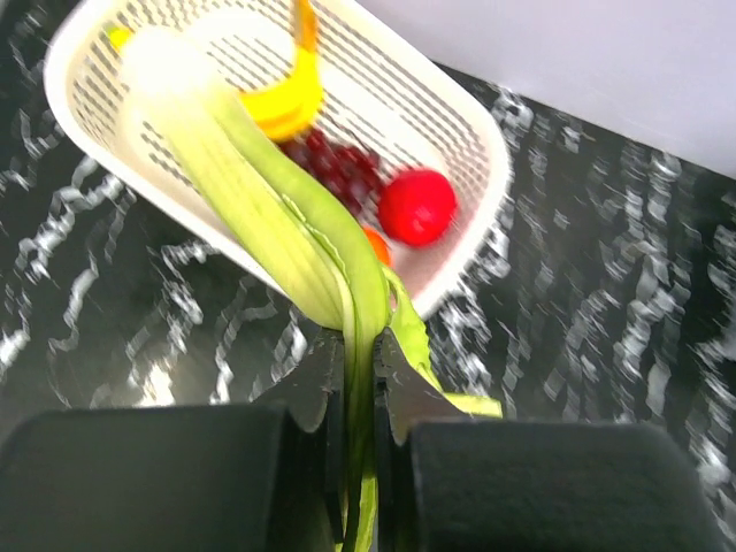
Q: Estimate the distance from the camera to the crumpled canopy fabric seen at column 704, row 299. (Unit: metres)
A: not in frame
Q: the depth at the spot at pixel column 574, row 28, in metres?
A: 0.416
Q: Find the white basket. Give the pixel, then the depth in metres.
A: column 489, row 162, 0.410 m
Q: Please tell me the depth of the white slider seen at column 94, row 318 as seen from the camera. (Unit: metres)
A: not in frame
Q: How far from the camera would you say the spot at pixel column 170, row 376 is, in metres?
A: 0.399
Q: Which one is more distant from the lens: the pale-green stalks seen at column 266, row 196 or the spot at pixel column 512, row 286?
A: spot at pixel column 512, row 286
